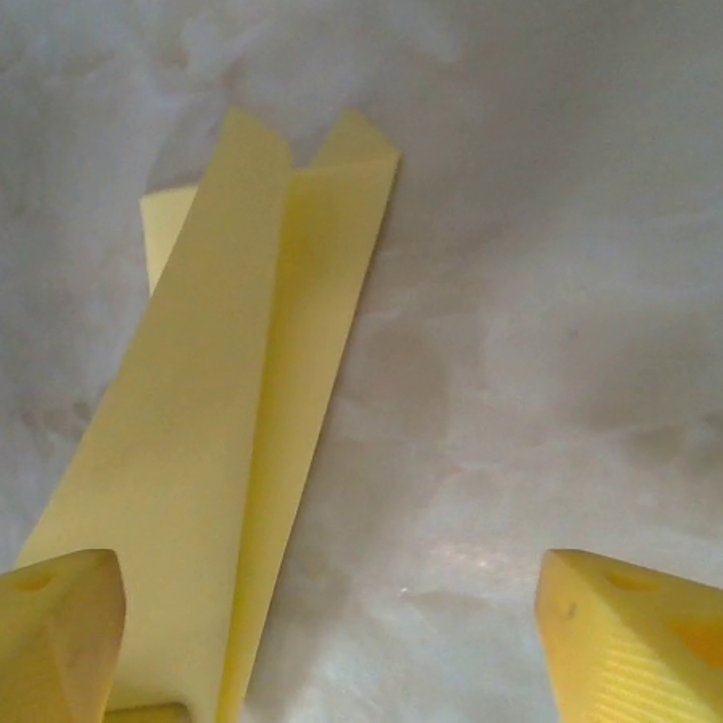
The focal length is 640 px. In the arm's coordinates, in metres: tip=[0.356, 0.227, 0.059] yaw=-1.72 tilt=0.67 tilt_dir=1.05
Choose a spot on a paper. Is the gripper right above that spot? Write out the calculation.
Paper: at (329, 224)
Where the gripper would land: (468, 470)
Offset right in the image ≈ -0.032 m
Offset up in the image ≈ 0.050 m
Image right, in the arm's axes = (cos(yaw), sin(yaw)) = (cos(-1.72), sin(-1.72)) = (-0.149, -0.989)
Image up, in the arm's axes = (-sin(yaw), cos(yaw)) = (0.989, -0.149)
Move = offset right · image right + offset up · image up = -0.032 · (-0.149, -0.989) + 0.050 · (0.989, -0.149) = (0.054, 0.024) m
Goal = tip + move = (0.356, 0.227) + (0.054, 0.024) = (0.410, 0.251) m
Length of the move = √(0.054² + 0.024²) = 0.059 m
Lined up (within 0.02 m)? 0.059 ≥ 0.02, so no
